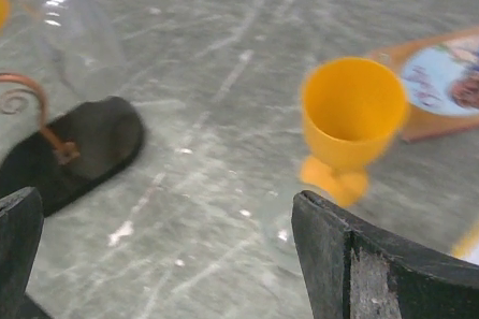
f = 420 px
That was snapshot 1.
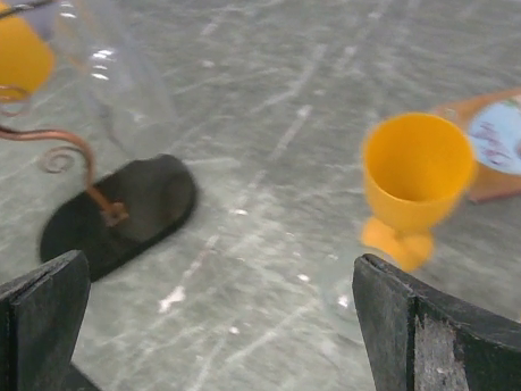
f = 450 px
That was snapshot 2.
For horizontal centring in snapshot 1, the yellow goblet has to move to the left.
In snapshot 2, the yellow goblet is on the right.
